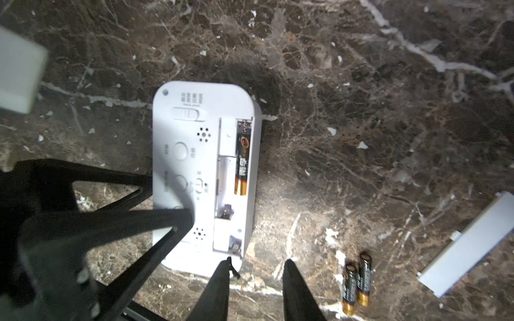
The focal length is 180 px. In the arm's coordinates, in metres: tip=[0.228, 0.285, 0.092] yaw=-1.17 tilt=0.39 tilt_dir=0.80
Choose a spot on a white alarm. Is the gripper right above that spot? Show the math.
White alarm: pixel (194, 172)
Spot straight below the gripper: (269, 211)
Error right in the picture ≈ -0.051 m
Error up in the picture ≈ 0.042 m
Picture right, in the arm's axes = (cos(yaw), sin(yaw)) = (cos(-1.17), sin(-1.17)) = (0.390, -0.921)
Picture up, in the arm's axes = (-sin(yaw), cos(yaw)) = (0.921, 0.390)
Move = error right × picture right + error up × picture up = -0.051 × (0.390, -0.921) + 0.042 × (0.921, 0.390) = (0.019, 0.063) m
New position = tip + move = (0.228, 0.285) + (0.019, 0.063) = (0.247, 0.348) m
Length of the move = √(0.019² + 0.063²) = 0.066 m
Lined up (within 0.02 m)? 0.066 ≥ 0.02, so no
